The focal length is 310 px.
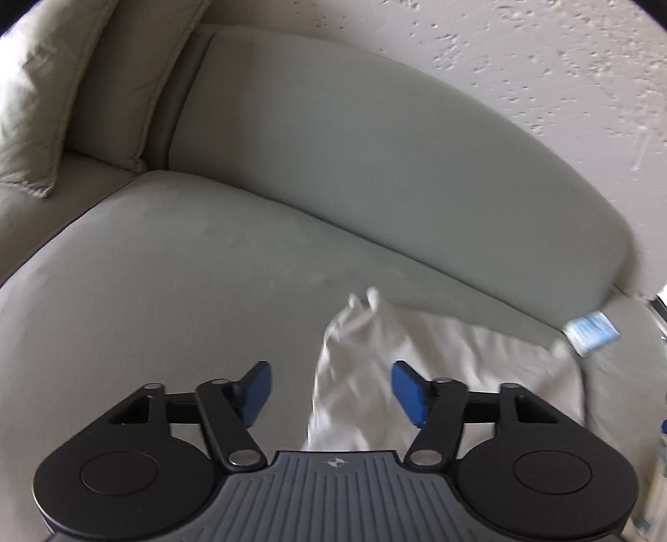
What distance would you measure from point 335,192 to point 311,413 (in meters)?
0.338

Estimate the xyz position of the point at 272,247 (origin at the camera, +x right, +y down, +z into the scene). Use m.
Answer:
(-0.080, -0.054, 0.369)

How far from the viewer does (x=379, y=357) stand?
12.21 inches

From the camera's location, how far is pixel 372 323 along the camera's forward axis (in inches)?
13.25

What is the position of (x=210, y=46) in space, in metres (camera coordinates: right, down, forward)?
(-0.234, -0.444, 0.397)

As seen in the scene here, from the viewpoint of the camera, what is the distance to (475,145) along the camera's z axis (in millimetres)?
404

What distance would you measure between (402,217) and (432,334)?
200 mm

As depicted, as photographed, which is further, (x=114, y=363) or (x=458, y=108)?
(x=458, y=108)

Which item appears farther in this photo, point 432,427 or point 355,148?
point 355,148

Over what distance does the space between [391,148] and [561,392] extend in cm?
44.6

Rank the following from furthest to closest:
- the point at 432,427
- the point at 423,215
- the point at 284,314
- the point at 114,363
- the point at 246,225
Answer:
the point at 423,215 > the point at 246,225 > the point at 284,314 > the point at 114,363 > the point at 432,427

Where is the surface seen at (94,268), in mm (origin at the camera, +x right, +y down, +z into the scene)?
(-268, -25, 262)

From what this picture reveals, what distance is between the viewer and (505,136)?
39.1cm

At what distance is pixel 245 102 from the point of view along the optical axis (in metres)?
0.432

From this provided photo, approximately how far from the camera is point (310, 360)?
284 mm

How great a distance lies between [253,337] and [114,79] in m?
0.533

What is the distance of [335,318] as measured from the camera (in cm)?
32.6

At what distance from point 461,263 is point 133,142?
625 mm

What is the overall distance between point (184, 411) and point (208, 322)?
0.203m

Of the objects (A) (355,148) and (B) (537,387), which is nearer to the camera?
(B) (537,387)

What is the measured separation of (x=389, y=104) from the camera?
0.405 metres

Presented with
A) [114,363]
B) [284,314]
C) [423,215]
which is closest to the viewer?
[114,363]

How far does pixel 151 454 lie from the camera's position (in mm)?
54
